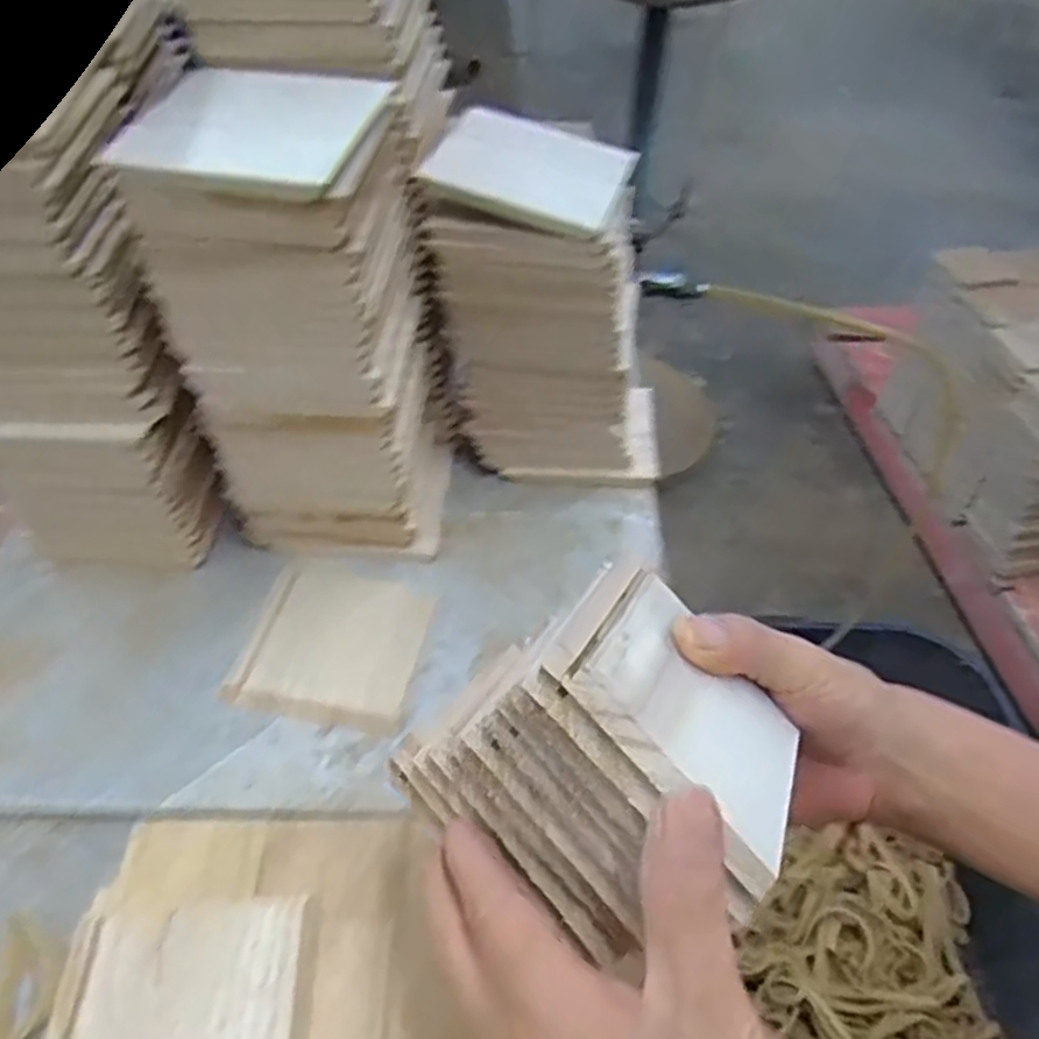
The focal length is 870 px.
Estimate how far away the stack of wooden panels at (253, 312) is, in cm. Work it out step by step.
Edge pixels: (240, 69), (310, 546)
Real size ≈ 25.5 cm
Size in pixels = √((310 - 240)² + (546 - 69)²) = 482 px
Depth = focal length · real size / size in pixels = 870 · 25.5 / 482 = 46.0 cm
